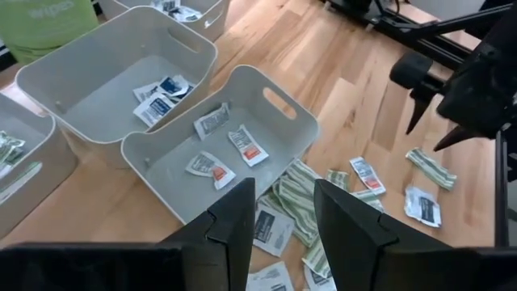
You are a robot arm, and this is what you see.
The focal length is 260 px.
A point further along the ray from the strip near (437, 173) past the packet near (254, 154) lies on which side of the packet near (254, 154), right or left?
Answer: left
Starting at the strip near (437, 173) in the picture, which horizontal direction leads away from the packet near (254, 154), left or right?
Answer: right
